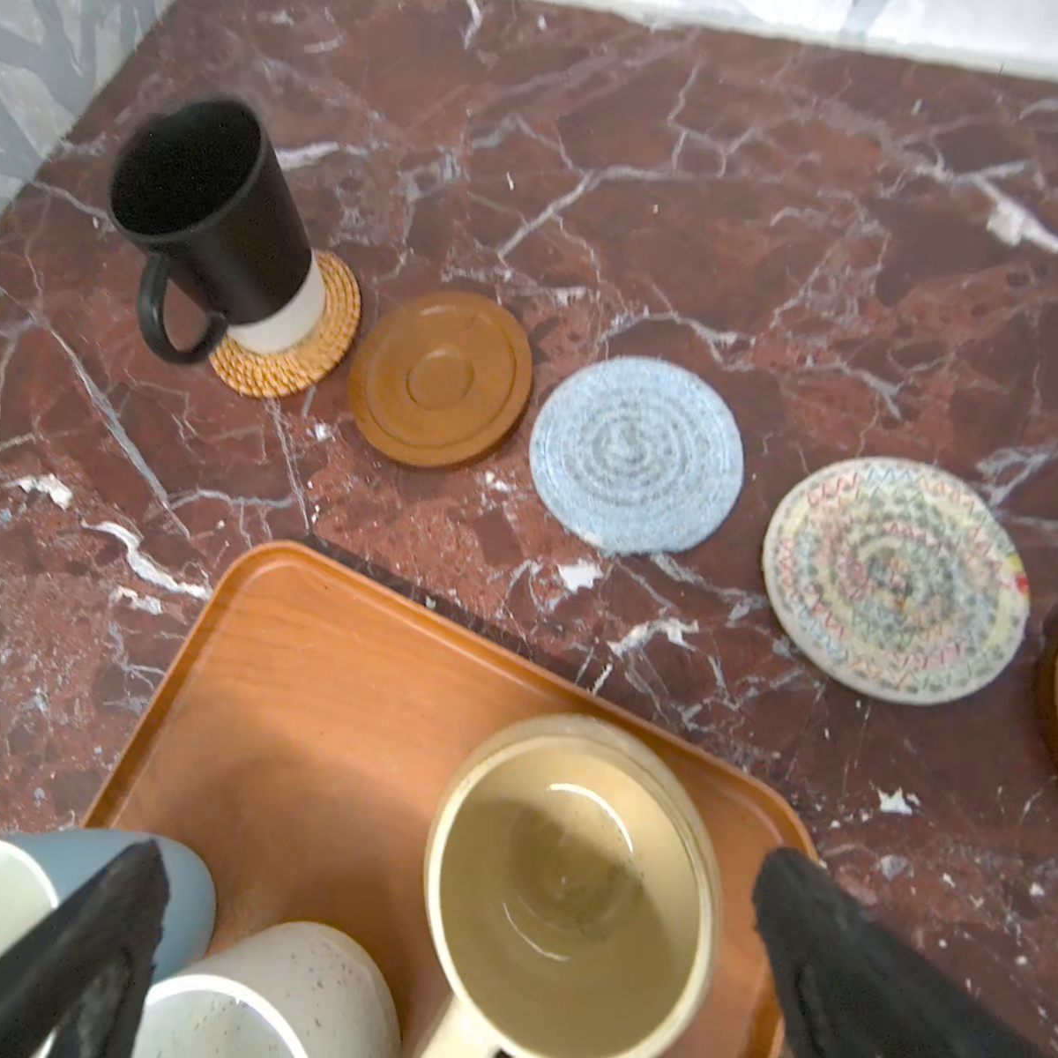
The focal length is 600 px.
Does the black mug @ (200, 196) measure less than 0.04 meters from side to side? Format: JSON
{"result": false}
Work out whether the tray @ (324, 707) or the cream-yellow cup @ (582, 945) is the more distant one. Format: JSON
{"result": "tray"}
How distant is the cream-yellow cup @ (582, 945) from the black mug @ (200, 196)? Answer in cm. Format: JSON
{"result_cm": 40.3}
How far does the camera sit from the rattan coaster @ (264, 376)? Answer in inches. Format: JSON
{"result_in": 14.9}
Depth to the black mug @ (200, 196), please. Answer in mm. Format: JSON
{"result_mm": 350}
